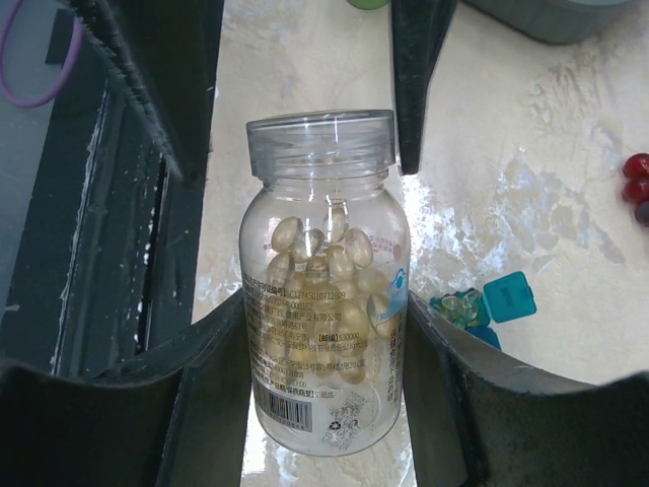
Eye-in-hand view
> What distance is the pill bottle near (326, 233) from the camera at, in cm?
around 9.9 cm
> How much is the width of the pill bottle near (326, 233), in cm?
around 4.7 cm
